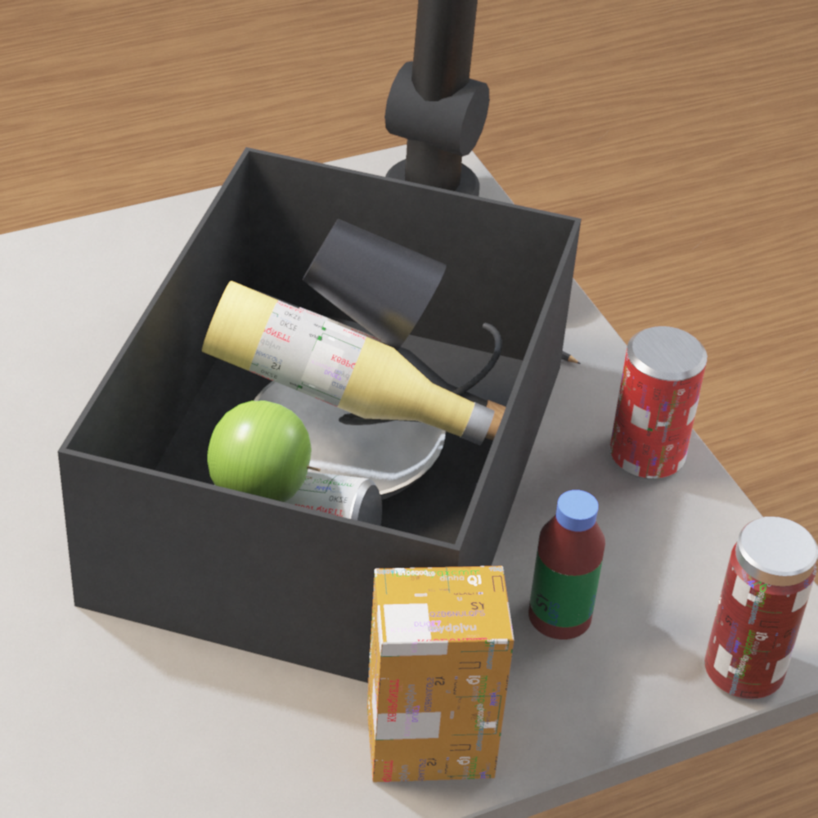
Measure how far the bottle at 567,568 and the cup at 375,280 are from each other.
It's about 0.28 m.

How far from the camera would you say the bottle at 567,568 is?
Roughly 1.40 m from the viewpoint.

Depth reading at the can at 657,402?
Looks like 1.53 m.

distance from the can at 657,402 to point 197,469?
That's roughly 0.39 m.

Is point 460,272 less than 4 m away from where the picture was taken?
yep

